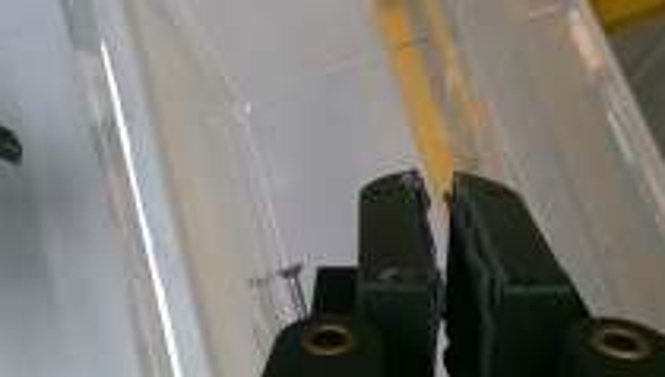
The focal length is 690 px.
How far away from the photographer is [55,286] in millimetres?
408

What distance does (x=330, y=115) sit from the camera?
1.395 feet

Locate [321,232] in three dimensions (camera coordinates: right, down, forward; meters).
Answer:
(-0.006, 0.026, 0.403)

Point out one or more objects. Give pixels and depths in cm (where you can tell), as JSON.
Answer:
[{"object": "drawer floor", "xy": [299, 115], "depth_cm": 42.7}, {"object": "small screw", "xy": [296, 289]}]

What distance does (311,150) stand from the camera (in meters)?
0.419

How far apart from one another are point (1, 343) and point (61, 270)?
0.167 ft

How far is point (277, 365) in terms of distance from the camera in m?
0.066

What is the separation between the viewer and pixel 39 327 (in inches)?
15.80

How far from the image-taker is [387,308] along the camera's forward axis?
2.99 inches

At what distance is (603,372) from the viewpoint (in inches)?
2.50

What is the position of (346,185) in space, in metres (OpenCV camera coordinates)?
(0.009, -0.002, 0.411)

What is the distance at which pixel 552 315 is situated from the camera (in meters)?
0.073

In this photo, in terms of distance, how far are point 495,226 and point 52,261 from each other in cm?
37.6

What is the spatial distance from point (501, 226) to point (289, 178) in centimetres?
33.2

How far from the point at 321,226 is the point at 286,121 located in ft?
0.230
